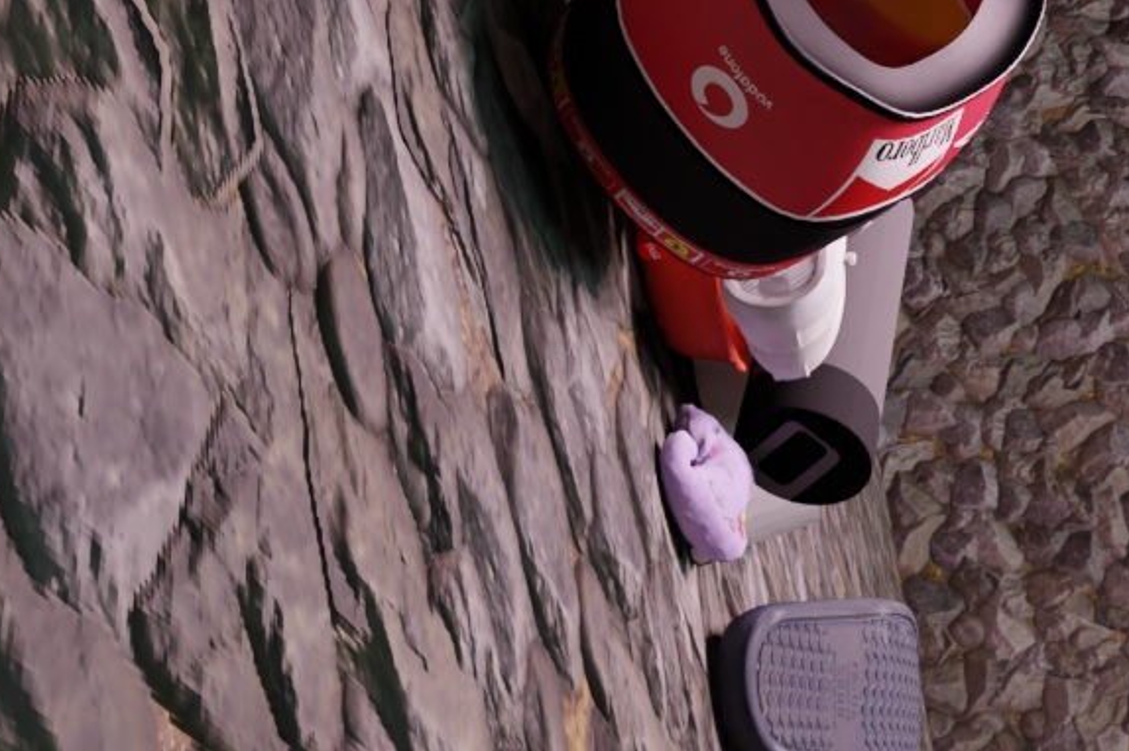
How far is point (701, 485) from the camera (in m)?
0.968
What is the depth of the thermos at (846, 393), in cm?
112.3
